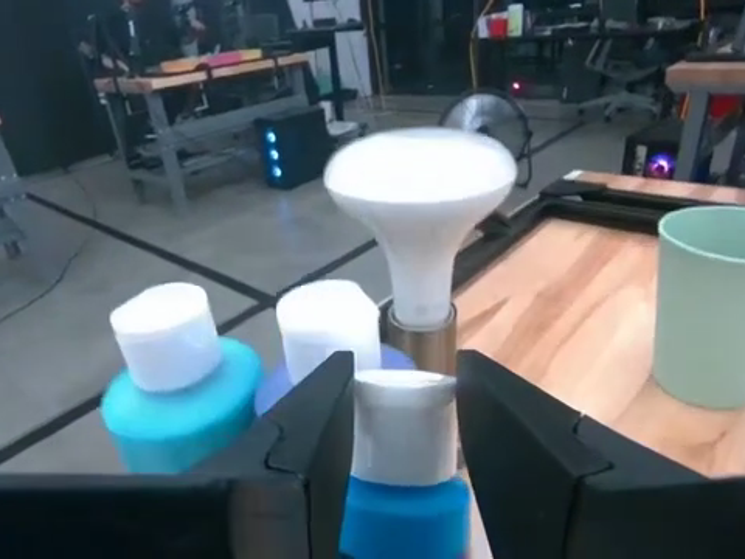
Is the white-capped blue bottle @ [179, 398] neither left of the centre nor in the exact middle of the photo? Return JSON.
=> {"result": "no"}
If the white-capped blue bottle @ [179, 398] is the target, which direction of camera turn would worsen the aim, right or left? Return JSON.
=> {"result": "right"}
